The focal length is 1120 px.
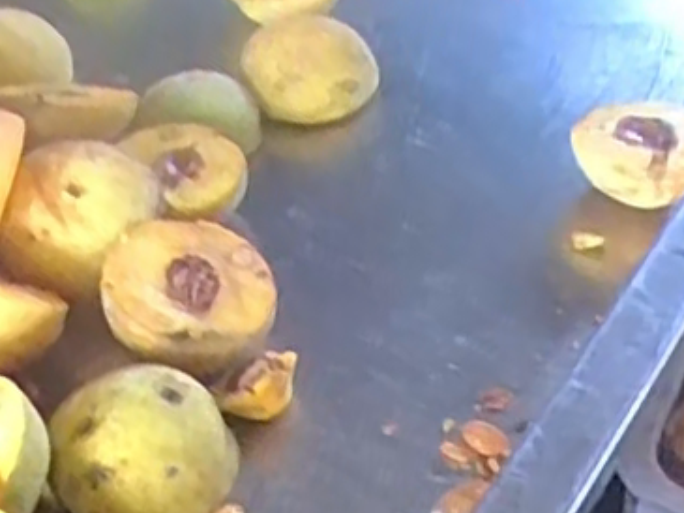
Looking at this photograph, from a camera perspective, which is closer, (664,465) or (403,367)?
(403,367)

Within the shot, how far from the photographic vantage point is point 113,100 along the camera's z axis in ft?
1.806

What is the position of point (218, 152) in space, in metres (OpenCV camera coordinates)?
(-0.057, -0.048, 0.512)

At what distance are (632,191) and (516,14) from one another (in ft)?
0.674

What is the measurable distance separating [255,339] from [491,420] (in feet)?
0.314

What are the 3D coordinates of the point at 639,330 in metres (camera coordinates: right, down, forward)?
(0.104, 0.026, 0.392)

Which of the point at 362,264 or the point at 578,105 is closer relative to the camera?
the point at 362,264

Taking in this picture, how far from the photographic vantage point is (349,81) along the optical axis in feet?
1.894

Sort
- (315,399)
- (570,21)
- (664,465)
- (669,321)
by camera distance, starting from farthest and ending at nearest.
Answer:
(570,21) → (664,465) → (315,399) → (669,321)

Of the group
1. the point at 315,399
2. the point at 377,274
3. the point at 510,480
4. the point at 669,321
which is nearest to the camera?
the point at 510,480

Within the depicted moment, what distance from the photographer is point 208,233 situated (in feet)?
1.522

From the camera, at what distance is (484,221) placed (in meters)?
0.528

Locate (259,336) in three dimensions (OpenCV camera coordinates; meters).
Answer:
(-0.032, 0.031, 0.434)

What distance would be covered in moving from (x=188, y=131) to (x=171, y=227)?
0.253ft

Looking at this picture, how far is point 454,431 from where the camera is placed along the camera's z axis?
1.394ft

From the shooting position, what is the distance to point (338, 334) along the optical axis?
0.465 metres

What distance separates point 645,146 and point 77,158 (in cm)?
25.0

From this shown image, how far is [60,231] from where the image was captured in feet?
1.479

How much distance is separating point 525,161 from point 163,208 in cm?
19.6

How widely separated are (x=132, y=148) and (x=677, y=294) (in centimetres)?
25.4

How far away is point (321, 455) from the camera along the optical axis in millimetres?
423

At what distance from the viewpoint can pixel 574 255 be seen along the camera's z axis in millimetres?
509

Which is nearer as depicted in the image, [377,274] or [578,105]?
[377,274]
